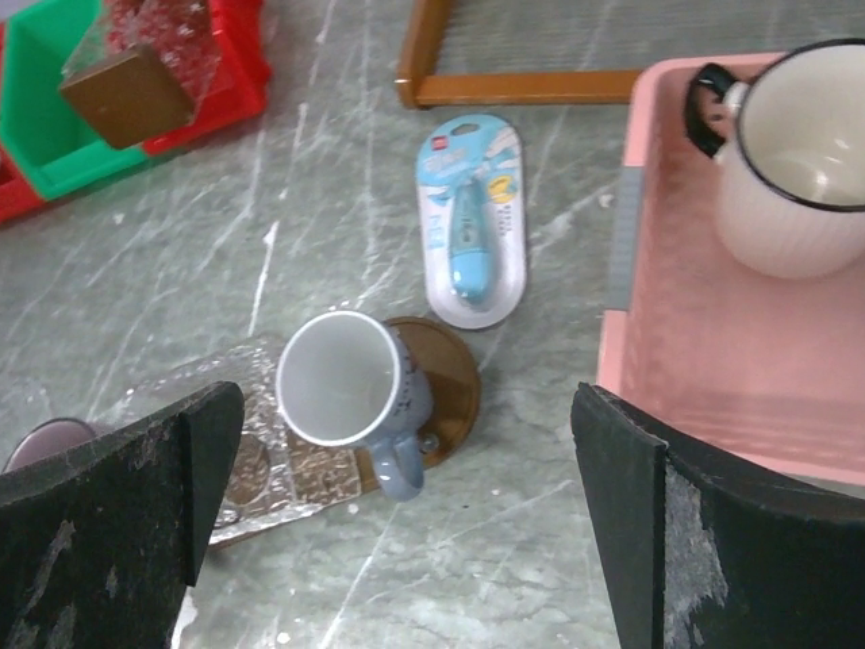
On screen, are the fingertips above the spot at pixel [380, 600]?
yes

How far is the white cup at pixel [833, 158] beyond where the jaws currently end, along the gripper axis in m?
0.198 m

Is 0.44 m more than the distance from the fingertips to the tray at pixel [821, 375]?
yes

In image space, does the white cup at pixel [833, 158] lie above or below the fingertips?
above

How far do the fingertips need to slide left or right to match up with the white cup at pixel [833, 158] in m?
right by 0.231 m

